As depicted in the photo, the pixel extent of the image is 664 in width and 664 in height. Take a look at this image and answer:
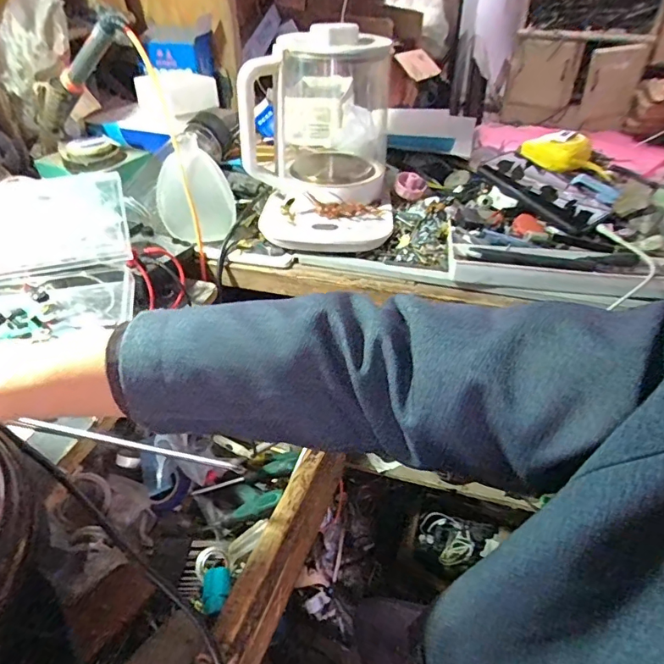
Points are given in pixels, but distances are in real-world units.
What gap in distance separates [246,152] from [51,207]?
0.770 ft

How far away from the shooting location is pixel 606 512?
0.228 meters

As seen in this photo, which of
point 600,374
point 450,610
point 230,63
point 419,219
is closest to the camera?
point 600,374

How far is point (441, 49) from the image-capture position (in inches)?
82.42

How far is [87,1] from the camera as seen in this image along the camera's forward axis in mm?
858

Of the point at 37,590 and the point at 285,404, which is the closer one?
the point at 285,404

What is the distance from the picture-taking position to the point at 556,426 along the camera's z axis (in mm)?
253

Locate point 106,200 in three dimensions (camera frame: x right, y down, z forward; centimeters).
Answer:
(-25.1, -14.6, 54.8)

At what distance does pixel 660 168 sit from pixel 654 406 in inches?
98.30

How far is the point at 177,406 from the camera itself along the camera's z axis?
0.999 ft

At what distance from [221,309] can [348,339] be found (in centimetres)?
8.7

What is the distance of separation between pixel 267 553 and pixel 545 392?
0.954 ft

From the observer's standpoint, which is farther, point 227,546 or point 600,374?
point 227,546

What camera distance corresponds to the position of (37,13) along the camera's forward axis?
694 millimetres

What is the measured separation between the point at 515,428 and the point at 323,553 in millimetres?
919

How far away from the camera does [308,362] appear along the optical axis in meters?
0.302

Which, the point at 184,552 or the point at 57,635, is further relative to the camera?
the point at 184,552

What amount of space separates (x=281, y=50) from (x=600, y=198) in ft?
1.411

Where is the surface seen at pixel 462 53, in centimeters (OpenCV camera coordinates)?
(57.7, -122.6, 217.6)

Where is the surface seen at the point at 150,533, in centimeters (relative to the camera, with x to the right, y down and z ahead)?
(-19.9, 22.1, 54.1)

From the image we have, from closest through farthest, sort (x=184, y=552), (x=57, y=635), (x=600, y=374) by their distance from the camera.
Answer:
(x=600, y=374)
(x=57, y=635)
(x=184, y=552)

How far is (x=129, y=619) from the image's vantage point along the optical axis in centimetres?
47.2

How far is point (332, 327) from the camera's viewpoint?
0.998 ft
